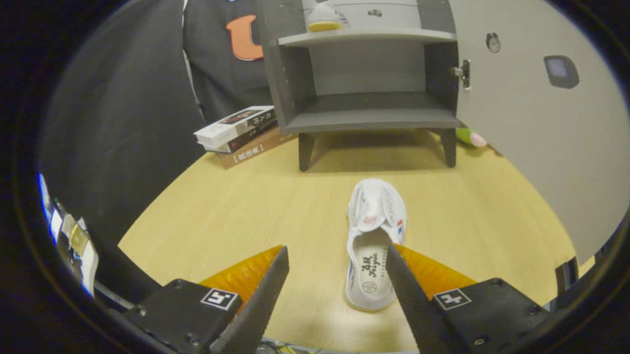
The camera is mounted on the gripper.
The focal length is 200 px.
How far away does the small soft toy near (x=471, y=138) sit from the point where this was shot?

The small soft toy near (x=471, y=138) appears at a camera distance of 0.403 m.

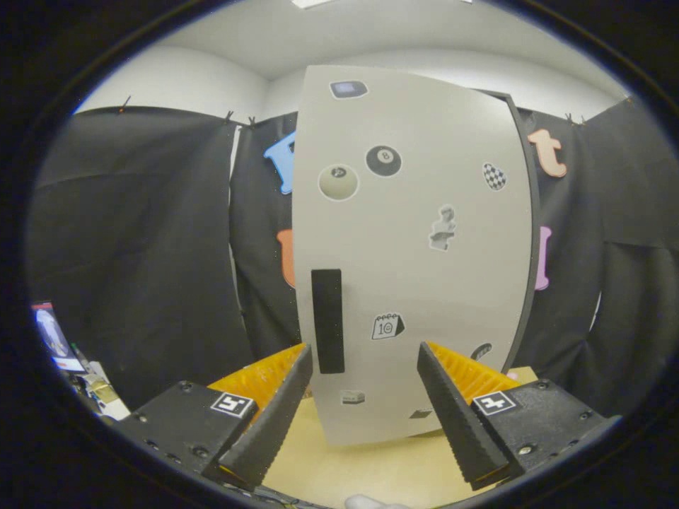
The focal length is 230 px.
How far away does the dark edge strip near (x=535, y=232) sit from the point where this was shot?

The dark edge strip near (x=535, y=232) appears at a camera distance of 0.272 m.

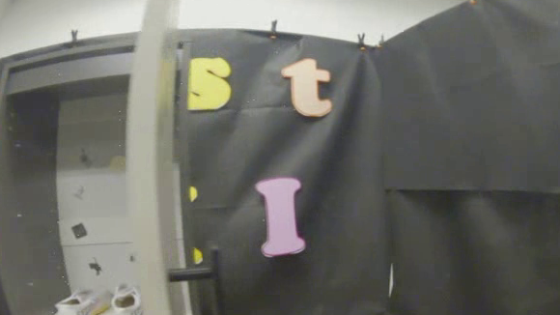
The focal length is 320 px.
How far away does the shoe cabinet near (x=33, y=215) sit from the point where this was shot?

The shoe cabinet near (x=33, y=215) appears at a camera distance of 0.539 m.

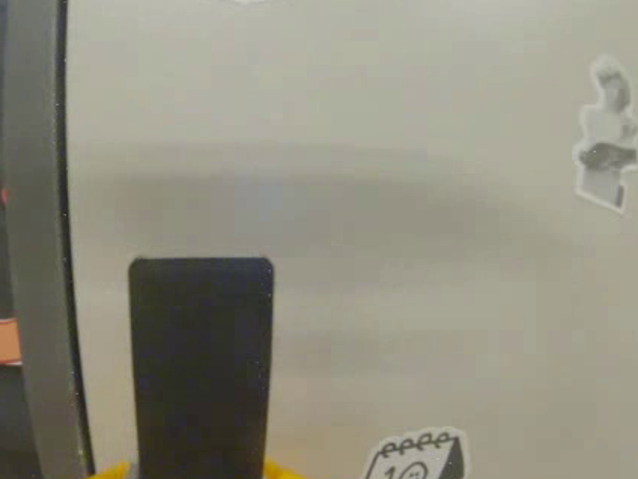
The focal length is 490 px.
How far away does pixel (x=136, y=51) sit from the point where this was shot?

Pixel (x=136, y=51) appears at a camera distance of 0.125 m.

